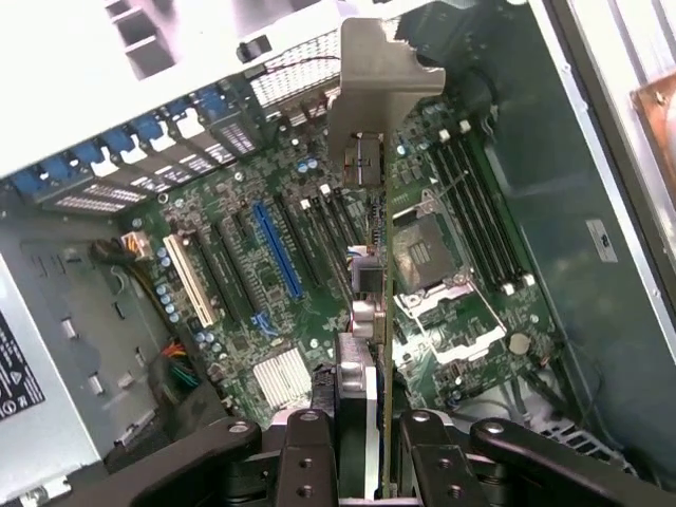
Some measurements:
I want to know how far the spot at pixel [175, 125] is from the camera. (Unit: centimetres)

26.4

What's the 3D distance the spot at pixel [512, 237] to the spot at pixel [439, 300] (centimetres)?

9.0

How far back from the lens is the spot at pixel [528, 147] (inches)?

12.0

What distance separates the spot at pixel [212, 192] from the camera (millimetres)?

372

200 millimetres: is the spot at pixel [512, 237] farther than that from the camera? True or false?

true

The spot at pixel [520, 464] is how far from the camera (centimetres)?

9.1

